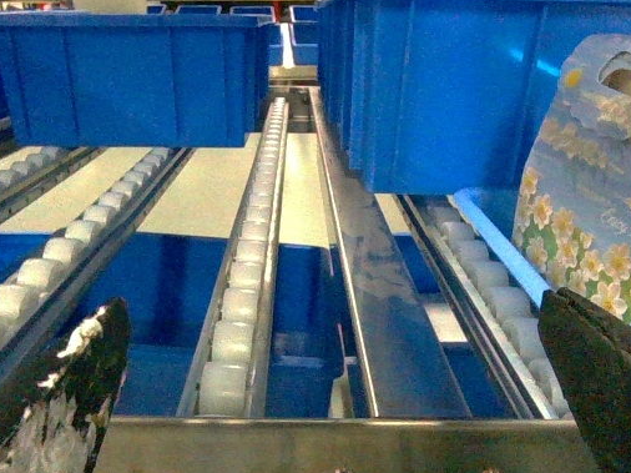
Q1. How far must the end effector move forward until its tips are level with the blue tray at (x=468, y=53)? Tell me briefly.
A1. 0.312 metres forward.

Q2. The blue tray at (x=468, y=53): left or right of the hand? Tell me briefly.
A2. Hmm, right.

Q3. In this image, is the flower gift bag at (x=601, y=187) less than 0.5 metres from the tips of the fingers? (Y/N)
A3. Y

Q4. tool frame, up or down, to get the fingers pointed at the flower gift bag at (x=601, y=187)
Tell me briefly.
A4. Move down.

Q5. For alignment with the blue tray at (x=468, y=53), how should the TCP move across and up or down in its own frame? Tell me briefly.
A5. It's 0.127 metres right and 0.030 metres down.

